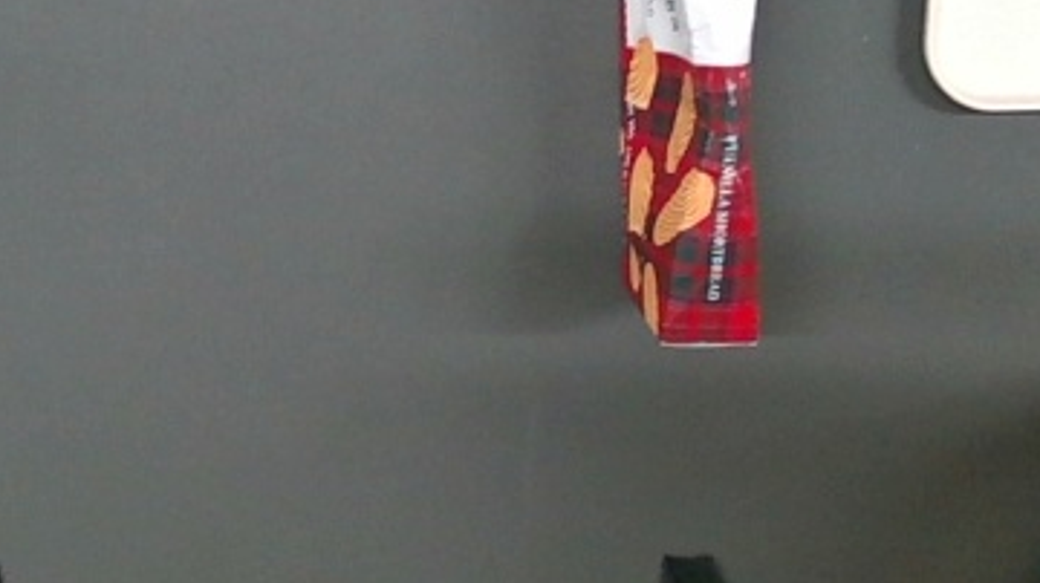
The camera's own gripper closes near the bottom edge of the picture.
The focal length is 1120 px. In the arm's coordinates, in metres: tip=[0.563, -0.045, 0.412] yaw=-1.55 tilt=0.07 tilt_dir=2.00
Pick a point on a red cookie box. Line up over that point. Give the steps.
Red cookie box: pixel (694, 82)
Going straight down, the gripper lands at: (427, 160)
Offset right in the image ≈ 0.112 m
Offset up in the image ≈ 0.047 m
Image right, in the arm's axes = (cos(yaw), sin(yaw)) = (cos(-1.55), sin(-1.55)) = (0.021, -1.000)
Image up, in the arm's axes = (-sin(yaw), cos(yaw)) = (1.000, 0.021)
Move = offset right * image right + offset up * image up = 0.112 * (0.021, -1.000) + 0.047 * (1.000, 0.021) = (0.049, -0.111) m
Target = tip + move = (0.563, -0.045) + (0.049, -0.111) = (0.612, -0.156) m
Distance to move = sqrt(0.049^2 + (-0.111)^2) = 0.121 m
Lined up before the move (within 0.02 m)? 0.121 >= 0.02, so no
